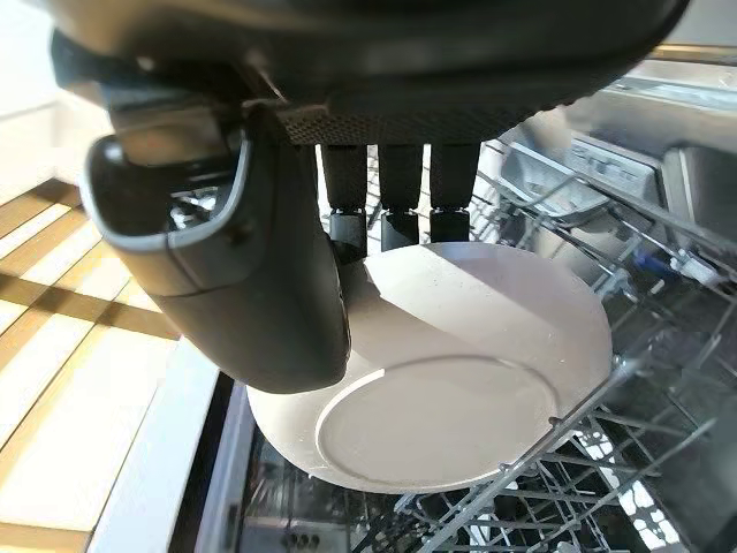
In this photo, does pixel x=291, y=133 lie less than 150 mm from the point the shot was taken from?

yes

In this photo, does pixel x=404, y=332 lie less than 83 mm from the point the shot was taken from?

no

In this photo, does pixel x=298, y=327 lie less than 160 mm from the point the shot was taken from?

yes

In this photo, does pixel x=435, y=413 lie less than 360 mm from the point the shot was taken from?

yes

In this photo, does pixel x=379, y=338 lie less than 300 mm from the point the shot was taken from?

yes

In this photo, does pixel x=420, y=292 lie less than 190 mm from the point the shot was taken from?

yes

